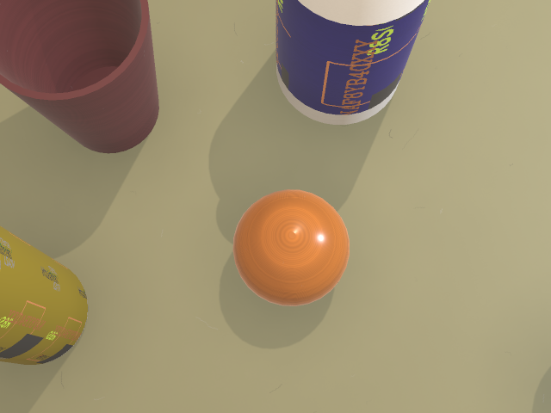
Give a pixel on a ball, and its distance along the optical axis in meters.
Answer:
[291, 248], 0.337 meters

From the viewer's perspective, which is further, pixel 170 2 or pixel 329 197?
pixel 170 2

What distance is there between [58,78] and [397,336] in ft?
0.721

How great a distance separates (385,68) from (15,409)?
245 millimetres

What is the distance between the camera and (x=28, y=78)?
36.0 centimetres

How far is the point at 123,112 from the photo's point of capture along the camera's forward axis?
1.143ft

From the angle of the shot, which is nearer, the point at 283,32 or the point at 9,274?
the point at 9,274

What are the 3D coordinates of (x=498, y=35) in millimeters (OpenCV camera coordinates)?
(125, -96, 423)

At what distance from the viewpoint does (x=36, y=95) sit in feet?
1.004

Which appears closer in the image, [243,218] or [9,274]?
[9,274]

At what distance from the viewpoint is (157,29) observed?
42.5 cm

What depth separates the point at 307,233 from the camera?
1.112ft

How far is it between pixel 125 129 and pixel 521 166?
0.685 feet

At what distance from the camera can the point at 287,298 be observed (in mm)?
348

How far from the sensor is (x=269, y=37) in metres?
0.423

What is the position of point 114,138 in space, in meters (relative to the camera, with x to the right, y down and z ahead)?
(-0.080, -0.034, 0.378)

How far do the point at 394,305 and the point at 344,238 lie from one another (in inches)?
2.22

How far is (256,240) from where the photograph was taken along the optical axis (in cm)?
34.2
